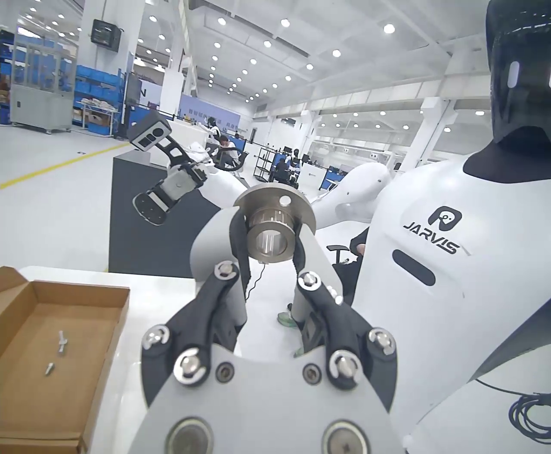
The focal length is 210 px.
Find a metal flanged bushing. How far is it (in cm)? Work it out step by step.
Location: (274, 208)
Endpoints: (267, 183), (288, 258)
Size in pixels = sqrt((288 - 267)**2 + (258 - 183)**2) = 78 px
Actual size ~ 5.1 cm
Distance = focal length * actual size / size in pixels = 210 * 5.1 / 78 = 13.7 cm
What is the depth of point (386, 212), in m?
0.34
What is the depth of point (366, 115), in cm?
716.4
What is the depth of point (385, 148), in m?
7.14
